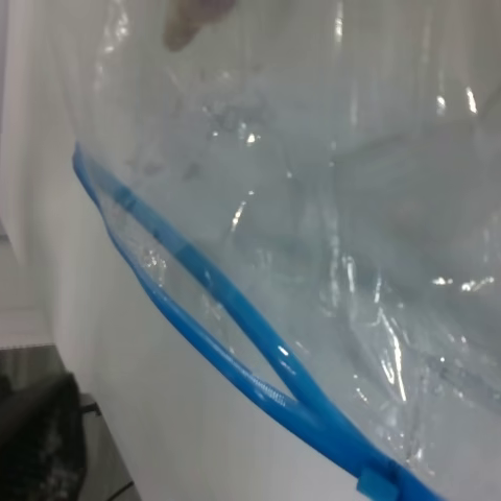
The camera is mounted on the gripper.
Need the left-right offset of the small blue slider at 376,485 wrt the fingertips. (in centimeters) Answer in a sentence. Centering the tool tip on the small blue slider at 376,485 calls for a sideways translation of 1.4 cm right.
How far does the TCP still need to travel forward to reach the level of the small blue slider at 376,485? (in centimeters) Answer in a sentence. The axial distance from the jaws to the small blue slider at 376,485 is 1.4 cm.
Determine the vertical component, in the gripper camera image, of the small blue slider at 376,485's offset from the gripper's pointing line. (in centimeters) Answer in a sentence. According to the wrist camera, the small blue slider at 376,485 sits relative to the claw's center line at 3.2 cm down.
